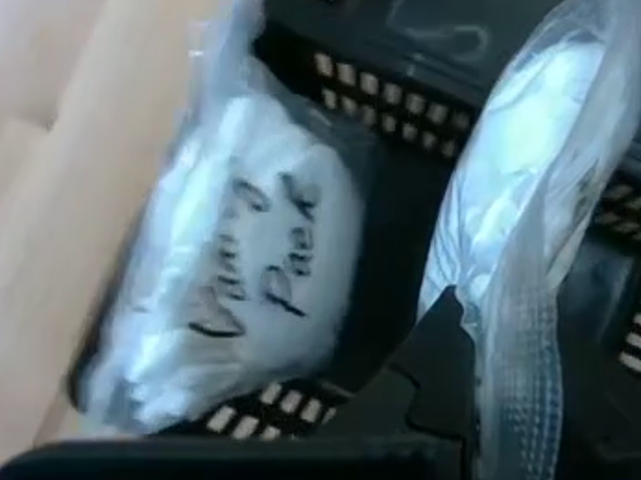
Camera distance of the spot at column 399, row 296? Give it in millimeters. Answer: About 200 millimeters.
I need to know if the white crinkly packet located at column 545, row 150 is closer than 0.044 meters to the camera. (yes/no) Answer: No.
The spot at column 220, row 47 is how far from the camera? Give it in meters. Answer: About 0.154 meters.
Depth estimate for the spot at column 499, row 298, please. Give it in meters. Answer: About 0.089 meters.
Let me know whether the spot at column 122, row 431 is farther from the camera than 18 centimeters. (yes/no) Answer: No.
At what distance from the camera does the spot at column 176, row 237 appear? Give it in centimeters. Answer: About 13.9 centimeters.
